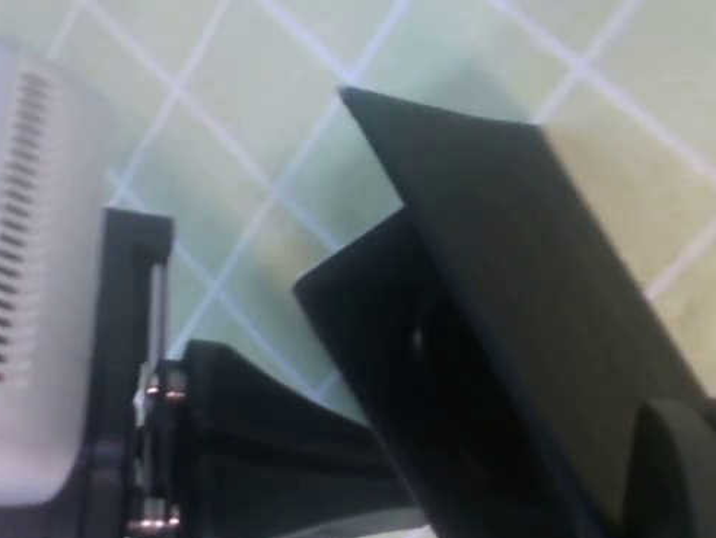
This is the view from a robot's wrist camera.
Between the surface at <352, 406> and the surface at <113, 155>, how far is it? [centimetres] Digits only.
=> 11.6
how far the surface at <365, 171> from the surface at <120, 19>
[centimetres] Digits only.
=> 10.0
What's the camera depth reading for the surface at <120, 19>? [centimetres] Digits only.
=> 28.3
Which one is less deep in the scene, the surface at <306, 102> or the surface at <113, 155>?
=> surface at <306, 102>
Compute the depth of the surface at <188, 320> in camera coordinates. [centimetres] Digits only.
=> 27.9
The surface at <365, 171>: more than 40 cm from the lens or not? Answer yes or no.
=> no
